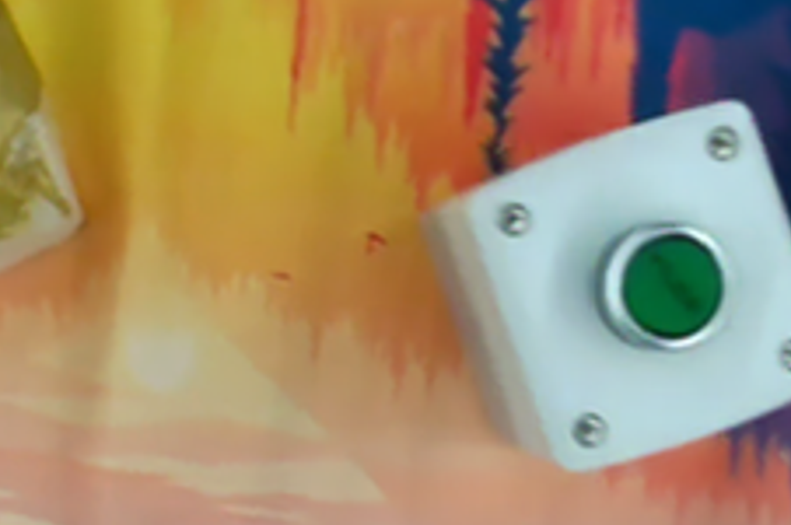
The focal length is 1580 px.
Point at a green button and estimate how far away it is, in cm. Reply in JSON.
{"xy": [670, 288], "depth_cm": 35.7}
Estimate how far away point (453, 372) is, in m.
0.439
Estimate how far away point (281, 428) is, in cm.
43.8
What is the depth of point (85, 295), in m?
0.434
